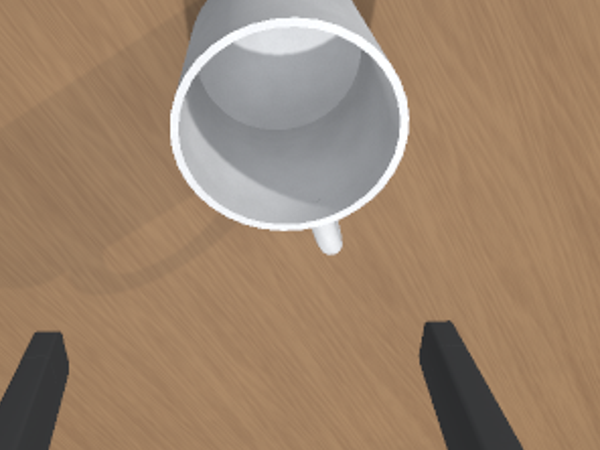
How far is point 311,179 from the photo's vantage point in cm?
25.3

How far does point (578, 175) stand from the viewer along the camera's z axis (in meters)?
0.330

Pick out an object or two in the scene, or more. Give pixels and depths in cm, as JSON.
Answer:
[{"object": "mug", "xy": [286, 104], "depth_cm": 28.6}]

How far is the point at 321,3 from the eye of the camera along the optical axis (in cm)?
20.3

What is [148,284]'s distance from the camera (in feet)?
1.156
